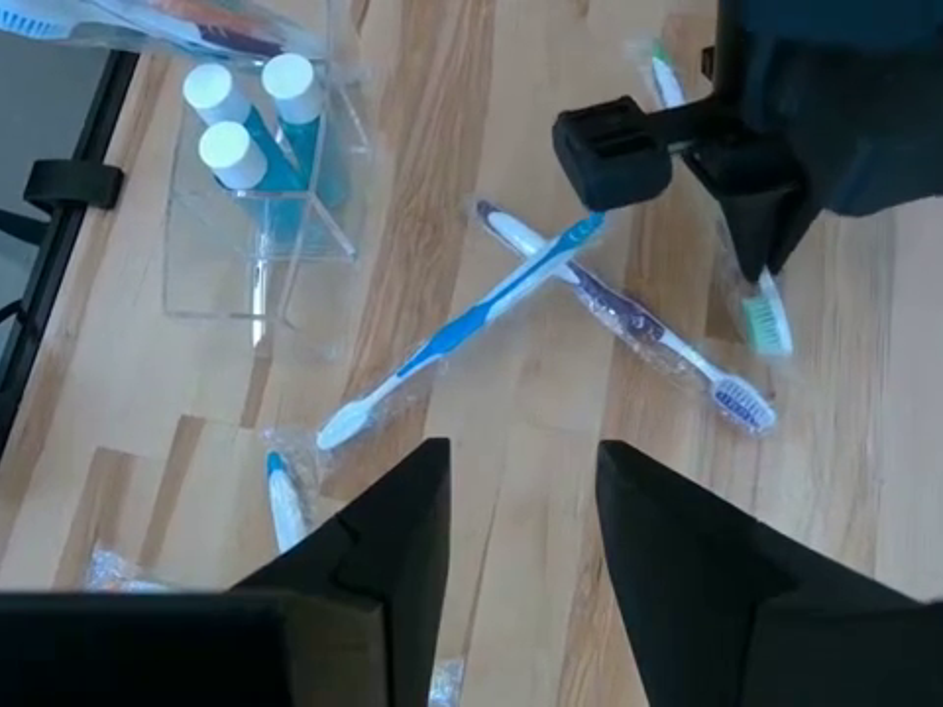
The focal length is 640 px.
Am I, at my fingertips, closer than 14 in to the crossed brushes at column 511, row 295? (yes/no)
Yes.
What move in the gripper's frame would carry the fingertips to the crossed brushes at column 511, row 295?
0.5 in to the right, 1.2 in down and 8.6 in forward.
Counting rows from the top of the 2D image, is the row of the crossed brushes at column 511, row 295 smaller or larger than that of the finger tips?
Smaller.
